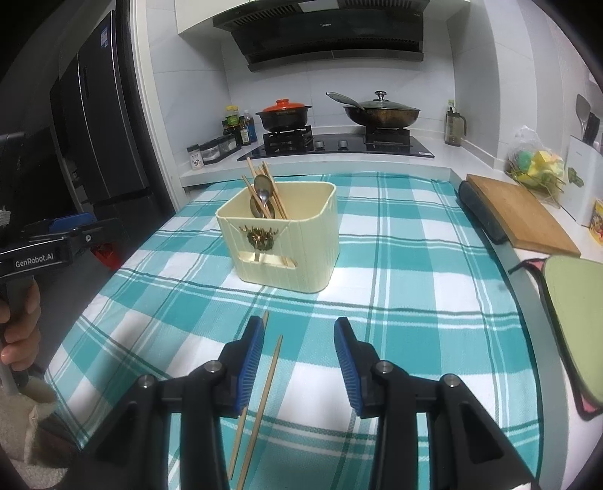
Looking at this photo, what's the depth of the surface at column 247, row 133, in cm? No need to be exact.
111 cm
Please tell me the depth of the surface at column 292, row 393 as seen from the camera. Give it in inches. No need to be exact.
9 in
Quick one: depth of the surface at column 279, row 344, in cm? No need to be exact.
28 cm
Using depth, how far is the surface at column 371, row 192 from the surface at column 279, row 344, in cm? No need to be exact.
47 cm
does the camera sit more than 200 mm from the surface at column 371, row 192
Yes
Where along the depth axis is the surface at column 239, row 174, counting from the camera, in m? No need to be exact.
0.78 m
